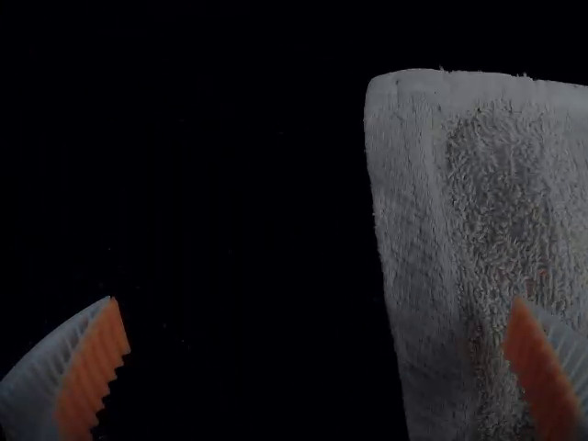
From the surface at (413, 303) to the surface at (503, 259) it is 29 millimeters.
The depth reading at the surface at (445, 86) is 145 millimeters.
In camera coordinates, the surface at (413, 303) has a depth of 130 millimeters.
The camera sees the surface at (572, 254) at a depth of 133 millimeters.
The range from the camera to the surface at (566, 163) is 140 millimeters.
